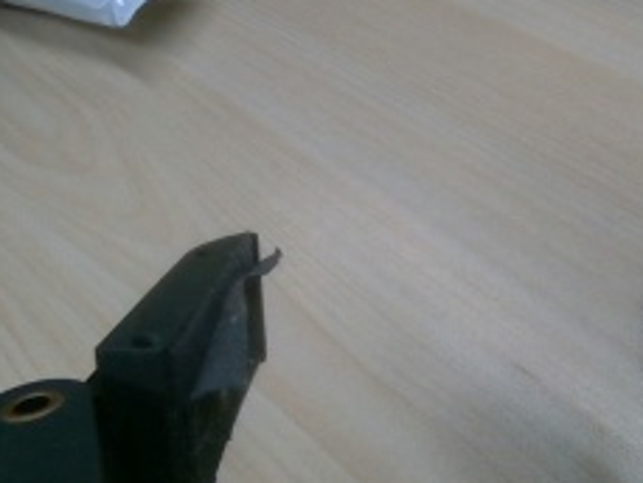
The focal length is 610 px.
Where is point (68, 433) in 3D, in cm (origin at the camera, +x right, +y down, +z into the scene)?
(-2.5, 1.9, 6.5)

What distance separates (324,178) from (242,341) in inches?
3.85

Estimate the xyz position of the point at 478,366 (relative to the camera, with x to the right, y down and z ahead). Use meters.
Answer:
(0.038, 0.030, 0.143)

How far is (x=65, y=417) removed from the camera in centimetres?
6.8

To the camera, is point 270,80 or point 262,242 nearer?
point 262,242

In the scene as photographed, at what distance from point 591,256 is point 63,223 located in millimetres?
156

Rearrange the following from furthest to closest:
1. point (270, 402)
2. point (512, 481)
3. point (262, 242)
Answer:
point (262, 242) → point (270, 402) → point (512, 481)

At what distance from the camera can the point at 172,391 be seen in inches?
2.74

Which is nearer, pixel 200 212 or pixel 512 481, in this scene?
pixel 512 481

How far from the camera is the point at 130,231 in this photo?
19.0cm

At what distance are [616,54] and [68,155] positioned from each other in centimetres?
18.2

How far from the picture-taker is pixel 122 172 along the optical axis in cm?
20.4

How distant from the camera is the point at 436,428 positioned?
0.453 ft

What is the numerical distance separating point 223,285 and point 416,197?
98 millimetres

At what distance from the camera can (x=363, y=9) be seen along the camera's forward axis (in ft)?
0.72

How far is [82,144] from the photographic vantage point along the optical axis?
216 millimetres

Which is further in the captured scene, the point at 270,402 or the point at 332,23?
the point at 332,23

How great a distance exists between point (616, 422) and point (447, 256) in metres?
0.06

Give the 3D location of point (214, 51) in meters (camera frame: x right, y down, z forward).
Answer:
(-0.038, -0.069, 0.226)

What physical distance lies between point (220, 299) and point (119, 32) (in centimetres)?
19.5

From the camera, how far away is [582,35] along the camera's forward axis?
0.623 ft

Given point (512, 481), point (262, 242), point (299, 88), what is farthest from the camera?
point (299, 88)

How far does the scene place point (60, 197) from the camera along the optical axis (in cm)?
20.4
